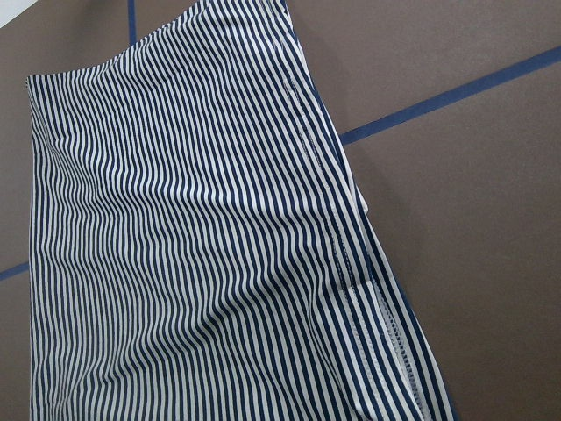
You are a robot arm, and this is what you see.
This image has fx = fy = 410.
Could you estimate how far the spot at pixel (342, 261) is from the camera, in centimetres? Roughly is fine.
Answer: approximately 26 centimetres
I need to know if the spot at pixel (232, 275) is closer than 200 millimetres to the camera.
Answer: no
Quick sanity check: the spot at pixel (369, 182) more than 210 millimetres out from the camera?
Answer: yes
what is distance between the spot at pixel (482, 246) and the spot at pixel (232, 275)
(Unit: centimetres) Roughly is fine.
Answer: approximately 17 centimetres
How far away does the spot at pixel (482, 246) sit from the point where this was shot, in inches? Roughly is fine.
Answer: approximately 10 inches
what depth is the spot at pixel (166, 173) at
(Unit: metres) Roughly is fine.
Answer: approximately 0.37 metres
